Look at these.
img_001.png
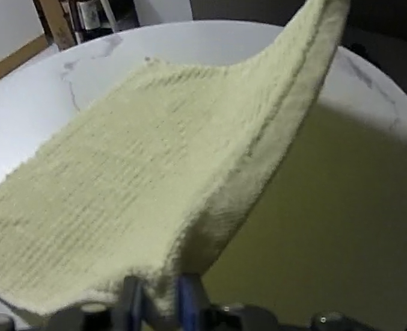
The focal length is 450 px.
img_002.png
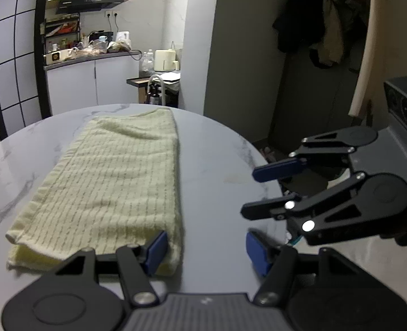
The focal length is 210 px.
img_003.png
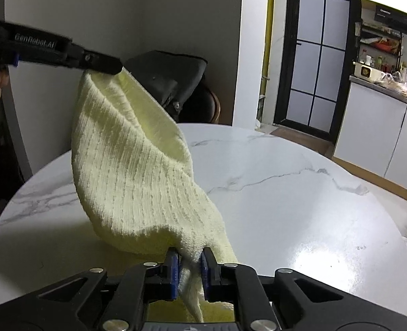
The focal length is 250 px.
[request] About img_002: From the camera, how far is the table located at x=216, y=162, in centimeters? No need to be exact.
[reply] 28 cm
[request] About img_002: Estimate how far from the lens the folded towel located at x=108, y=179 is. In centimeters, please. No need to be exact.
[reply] 22 cm
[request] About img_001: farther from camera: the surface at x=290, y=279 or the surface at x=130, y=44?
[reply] the surface at x=130, y=44
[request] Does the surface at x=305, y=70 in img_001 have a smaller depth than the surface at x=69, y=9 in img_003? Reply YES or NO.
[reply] YES
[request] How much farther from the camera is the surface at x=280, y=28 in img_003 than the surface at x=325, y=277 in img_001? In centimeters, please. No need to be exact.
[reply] 186 cm
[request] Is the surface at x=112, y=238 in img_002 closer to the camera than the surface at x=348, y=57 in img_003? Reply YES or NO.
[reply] YES
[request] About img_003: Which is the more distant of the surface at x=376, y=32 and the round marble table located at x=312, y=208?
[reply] the surface at x=376, y=32
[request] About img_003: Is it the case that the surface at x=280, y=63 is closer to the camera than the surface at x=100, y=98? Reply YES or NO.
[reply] NO
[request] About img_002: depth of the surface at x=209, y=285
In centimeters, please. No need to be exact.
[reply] 13 cm
